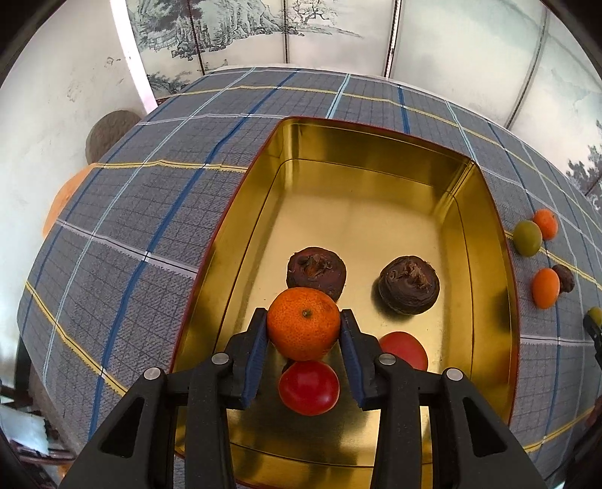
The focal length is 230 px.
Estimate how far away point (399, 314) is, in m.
0.14
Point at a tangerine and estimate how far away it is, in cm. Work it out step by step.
Location: (304, 319)
Endpoints: (266, 324), (339, 324)
Size in pixels = 339 − 266 = 73 px
Physical size ≈ 3.5 cm
Depth = focal length × physical size / size in pixels = 230 × 3.5 / 73 = 11.0 cm
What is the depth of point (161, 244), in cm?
16.8
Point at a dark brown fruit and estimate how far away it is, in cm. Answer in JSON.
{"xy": [408, 282], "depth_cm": 12.5}
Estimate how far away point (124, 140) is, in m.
0.26
